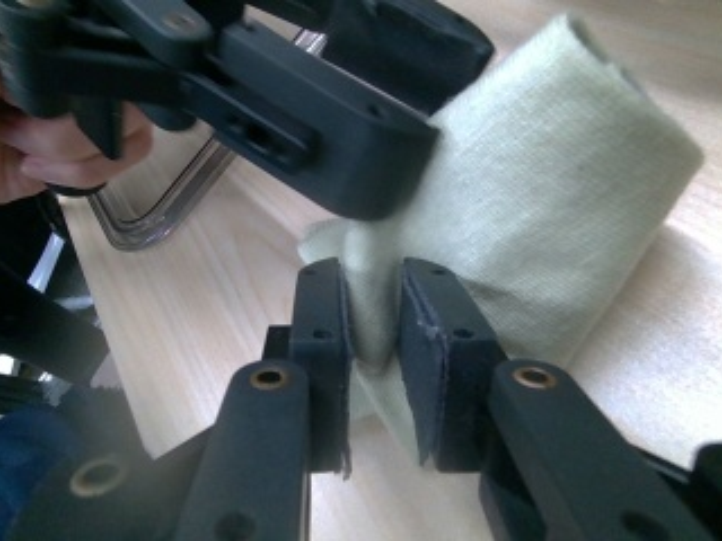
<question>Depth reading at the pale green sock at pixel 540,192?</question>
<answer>About 0.081 m.</answer>
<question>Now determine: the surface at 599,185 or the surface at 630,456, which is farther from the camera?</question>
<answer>The surface at 599,185.</answer>
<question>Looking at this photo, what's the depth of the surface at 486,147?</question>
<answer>About 0.082 m.</answer>
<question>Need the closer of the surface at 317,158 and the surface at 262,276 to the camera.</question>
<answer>The surface at 317,158.</answer>
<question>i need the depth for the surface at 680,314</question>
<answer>About 0.100 m.</answer>
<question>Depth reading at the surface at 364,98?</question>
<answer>About 0.083 m.</answer>
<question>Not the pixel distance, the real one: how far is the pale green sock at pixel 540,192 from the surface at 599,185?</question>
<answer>About 0.010 m.</answer>
